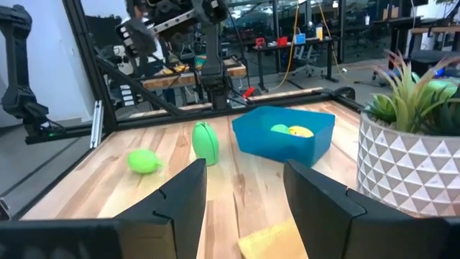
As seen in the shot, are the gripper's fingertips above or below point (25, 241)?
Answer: above
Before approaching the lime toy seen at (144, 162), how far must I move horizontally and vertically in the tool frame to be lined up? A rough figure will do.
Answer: left: 0.18 meters; down: 0.17 meters
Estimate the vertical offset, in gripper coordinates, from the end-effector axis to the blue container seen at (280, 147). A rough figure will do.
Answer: down: 0.13 meters
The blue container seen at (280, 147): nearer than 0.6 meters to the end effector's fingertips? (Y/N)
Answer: Y
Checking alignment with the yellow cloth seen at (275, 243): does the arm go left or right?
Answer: right
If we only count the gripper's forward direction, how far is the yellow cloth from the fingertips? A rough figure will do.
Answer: 0.11 meters
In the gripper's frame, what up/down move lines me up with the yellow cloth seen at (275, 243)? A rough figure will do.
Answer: down: 0.17 meters
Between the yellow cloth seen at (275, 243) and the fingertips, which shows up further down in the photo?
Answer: the yellow cloth seen at (275, 243)
